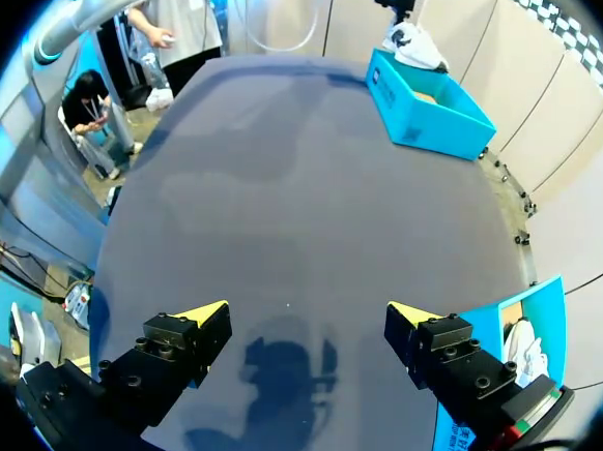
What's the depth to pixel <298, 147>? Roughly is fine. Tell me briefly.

I'd estimate 44cm.

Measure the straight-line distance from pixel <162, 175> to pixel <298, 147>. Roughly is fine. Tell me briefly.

Straight line: 31cm.

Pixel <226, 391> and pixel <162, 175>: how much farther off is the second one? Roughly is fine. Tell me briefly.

It's 16cm deeper.

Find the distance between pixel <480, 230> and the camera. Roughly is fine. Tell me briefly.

I'd say 38cm.

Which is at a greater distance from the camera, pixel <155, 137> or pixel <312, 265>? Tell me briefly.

Pixel <155, 137> is more distant.

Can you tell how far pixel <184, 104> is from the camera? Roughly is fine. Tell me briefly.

Maybe 52cm.

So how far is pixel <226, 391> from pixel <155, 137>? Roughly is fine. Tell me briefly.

They're about 59cm apart.

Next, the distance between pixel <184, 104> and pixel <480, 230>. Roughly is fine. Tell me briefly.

About 87cm apart.

